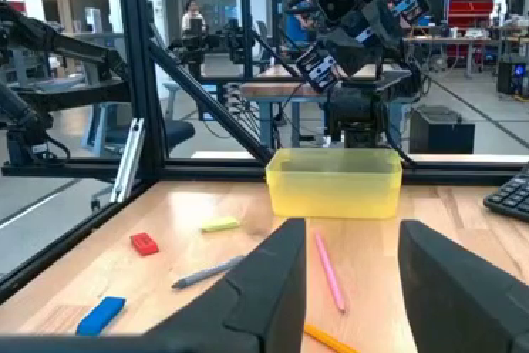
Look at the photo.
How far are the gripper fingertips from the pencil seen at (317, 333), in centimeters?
30.0 centimeters
